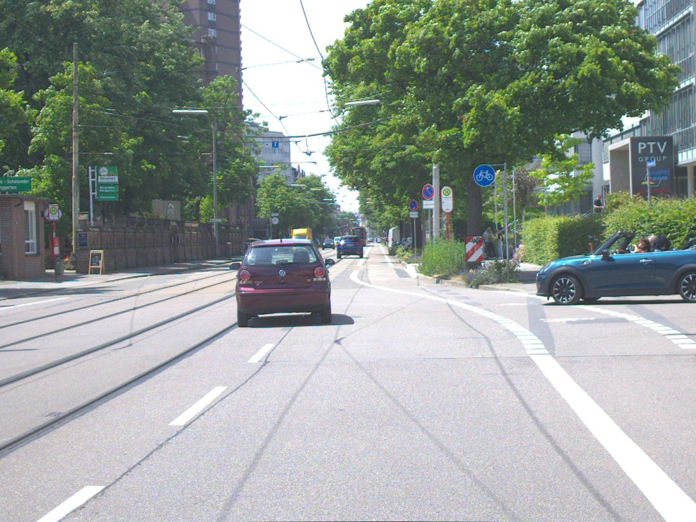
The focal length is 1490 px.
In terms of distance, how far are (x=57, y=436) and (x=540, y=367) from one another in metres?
7.12

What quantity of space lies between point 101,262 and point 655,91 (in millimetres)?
34875

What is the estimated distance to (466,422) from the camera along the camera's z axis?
41.1 feet

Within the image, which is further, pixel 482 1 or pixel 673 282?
pixel 482 1

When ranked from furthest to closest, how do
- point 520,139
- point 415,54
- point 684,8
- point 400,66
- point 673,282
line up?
point 684,8 > point 400,66 > point 415,54 > point 520,139 > point 673,282

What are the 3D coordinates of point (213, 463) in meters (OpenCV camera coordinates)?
(-0.92, 1.38, 10.27)

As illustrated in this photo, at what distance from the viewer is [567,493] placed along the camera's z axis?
9.10 meters

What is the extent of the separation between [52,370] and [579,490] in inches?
408

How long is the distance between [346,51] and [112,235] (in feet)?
93.1

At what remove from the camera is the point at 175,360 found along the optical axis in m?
19.4

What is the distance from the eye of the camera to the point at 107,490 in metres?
9.27

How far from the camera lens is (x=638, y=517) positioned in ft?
27.6

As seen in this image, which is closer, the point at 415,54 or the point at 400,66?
the point at 415,54

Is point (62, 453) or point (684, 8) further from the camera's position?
point (684, 8)

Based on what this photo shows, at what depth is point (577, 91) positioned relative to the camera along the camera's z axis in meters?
40.9

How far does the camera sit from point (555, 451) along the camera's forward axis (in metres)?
11.0

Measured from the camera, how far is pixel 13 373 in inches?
710

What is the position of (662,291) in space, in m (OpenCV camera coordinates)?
(5.94, 0.58, 28.07)

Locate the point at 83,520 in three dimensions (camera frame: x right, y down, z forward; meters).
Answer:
(-1.47, 1.43, 8.28)

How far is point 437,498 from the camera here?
8.93 metres

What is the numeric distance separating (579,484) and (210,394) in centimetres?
612

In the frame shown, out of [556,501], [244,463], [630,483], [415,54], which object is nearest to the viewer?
[556,501]

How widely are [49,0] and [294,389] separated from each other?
223ft
